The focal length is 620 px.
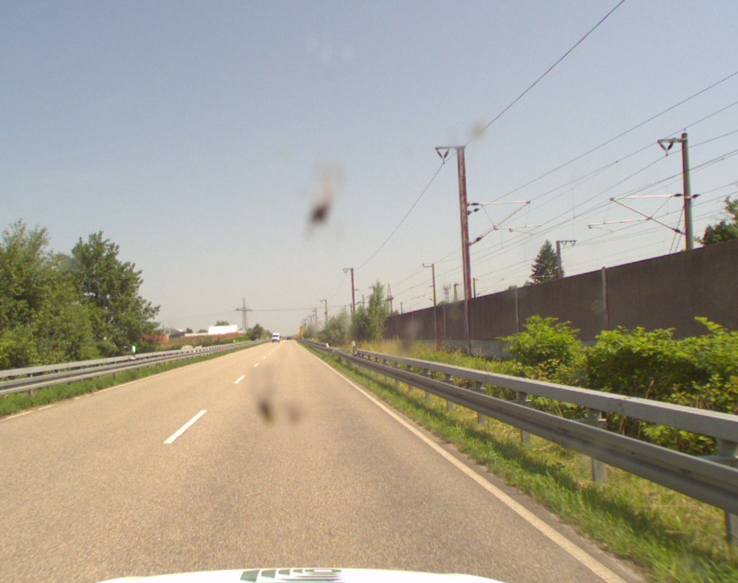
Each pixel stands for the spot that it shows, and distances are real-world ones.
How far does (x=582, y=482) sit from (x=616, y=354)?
19.6ft

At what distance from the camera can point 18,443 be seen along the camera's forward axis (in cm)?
867

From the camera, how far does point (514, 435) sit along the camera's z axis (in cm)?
867

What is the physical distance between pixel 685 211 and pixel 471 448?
33.8m

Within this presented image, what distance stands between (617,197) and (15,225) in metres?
30.7

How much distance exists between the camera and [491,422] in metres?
10.6

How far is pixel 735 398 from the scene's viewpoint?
809 cm

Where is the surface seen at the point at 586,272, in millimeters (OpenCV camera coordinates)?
(6907, -551, 21830)

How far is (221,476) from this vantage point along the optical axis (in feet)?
21.6

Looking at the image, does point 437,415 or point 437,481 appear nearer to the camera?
point 437,481

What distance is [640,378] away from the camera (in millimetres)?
10672

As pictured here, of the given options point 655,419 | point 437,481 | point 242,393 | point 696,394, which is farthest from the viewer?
point 242,393

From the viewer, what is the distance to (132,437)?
30.2 ft

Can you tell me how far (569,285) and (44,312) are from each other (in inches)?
755

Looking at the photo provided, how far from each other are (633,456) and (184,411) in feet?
30.8

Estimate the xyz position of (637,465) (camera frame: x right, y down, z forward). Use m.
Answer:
(2.13, 1.41, 5.36)

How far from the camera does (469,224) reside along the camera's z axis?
35440 millimetres

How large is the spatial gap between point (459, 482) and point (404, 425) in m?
4.30

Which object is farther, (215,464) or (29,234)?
(29,234)

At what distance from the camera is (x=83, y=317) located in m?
21.5

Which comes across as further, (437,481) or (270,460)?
(270,460)

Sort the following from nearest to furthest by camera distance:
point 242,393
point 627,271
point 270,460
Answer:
point 270,460 → point 242,393 → point 627,271

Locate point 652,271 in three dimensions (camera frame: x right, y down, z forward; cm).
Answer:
(741, -45, 1809)
